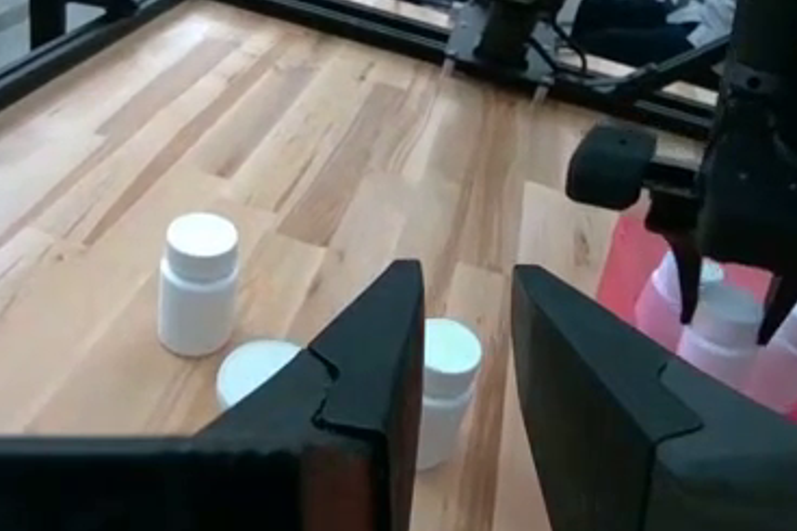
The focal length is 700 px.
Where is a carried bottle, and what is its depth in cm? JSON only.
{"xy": [659, 300], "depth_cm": 44.0}
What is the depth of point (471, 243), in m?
0.526
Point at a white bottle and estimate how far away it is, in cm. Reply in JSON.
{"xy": [198, 295], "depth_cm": 35.5}
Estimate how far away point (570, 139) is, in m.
0.719
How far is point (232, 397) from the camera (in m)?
0.282
